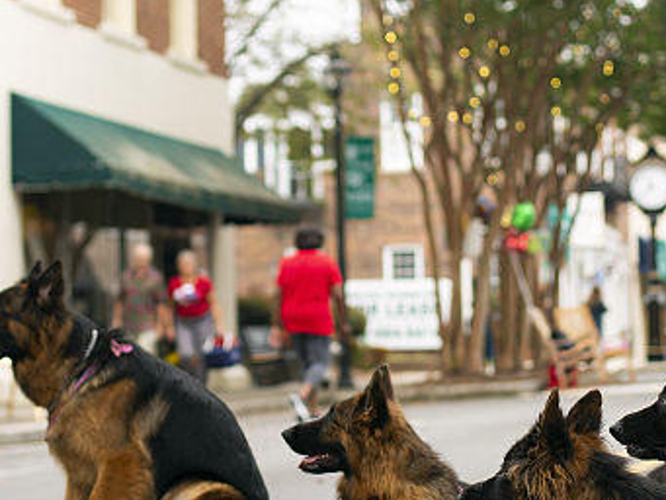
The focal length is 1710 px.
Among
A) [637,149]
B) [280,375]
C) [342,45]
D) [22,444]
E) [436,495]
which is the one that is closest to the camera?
[436,495]

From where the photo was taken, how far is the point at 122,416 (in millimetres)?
7007

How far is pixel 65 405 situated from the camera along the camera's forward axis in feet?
23.1

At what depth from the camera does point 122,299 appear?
2201cm

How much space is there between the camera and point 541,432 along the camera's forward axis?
496cm

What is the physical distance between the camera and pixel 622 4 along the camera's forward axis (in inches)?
1049

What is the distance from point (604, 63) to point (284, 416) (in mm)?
9651

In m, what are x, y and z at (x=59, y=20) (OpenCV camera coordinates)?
(-4.03, -3.39, 25.42)

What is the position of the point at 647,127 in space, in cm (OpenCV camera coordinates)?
(561, -218, 3052)

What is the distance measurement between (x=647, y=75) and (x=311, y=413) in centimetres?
1116

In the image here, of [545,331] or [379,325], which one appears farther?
[379,325]

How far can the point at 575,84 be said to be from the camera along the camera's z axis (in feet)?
92.5

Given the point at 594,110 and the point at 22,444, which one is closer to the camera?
the point at 22,444

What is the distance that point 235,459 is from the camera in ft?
23.4

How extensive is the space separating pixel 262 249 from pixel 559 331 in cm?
2269

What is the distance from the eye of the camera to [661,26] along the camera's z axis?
84.9 feet

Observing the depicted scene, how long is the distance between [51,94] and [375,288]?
18.5m

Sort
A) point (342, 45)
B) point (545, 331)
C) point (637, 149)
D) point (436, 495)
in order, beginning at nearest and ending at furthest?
point (436, 495), point (545, 331), point (342, 45), point (637, 149)

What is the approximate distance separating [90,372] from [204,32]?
2456 centimetres

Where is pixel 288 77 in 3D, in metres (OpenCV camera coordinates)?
(-1.08, -4.14, 41.19)

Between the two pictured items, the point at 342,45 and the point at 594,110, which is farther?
the point at 342,45

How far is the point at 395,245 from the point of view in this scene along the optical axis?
47.2 m

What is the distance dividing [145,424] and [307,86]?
34086 mm
